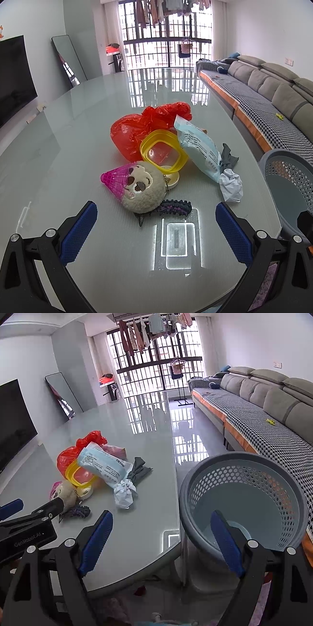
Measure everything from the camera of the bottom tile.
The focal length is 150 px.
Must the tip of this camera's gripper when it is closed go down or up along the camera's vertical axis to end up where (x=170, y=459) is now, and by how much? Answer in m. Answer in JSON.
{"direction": "up", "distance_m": 0.064}

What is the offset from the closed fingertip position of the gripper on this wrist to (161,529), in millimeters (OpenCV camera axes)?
(0, 38, 64)

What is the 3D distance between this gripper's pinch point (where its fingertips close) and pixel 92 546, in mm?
69

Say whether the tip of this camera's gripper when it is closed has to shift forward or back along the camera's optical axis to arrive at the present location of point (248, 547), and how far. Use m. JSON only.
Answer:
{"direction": "back", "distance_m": 0.064}

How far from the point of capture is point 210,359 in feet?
9.133

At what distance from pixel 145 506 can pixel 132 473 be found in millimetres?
72

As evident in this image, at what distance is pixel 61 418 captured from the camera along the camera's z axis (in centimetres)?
189.6

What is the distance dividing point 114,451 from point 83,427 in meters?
0.503

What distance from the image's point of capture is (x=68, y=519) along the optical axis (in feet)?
0.756

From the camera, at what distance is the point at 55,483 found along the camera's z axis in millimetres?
248

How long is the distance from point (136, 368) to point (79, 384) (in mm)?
1941

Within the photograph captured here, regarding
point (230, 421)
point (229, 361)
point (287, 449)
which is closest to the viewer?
point (287, 449)

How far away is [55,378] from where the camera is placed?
1606 millimetres

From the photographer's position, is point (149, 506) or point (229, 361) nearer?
point (149, 506)

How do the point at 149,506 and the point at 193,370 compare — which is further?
the point at 193,370

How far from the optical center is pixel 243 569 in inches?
2.04

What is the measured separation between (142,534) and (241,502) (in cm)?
32.1

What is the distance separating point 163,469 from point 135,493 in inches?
3.08

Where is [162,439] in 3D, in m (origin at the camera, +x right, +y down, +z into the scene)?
(0.016, -0.079, 0.386)

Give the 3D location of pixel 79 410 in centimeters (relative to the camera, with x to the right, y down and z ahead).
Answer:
(-135.4, -104.7, 218.0)

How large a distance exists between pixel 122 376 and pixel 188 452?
3.159 m

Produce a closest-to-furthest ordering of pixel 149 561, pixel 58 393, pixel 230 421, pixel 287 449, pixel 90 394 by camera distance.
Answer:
pixel 149 561, pixel 287 449, pixel 230 421, pixel 58 393, pixel 90 394

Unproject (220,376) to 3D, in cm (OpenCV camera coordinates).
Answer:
(124.7, -187.3, 231.2)

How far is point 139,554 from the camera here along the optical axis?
167 millimetres

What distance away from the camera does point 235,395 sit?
181.5 centimetres

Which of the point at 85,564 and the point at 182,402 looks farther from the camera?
the point at 182,402

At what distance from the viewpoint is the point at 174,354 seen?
2.978 metres
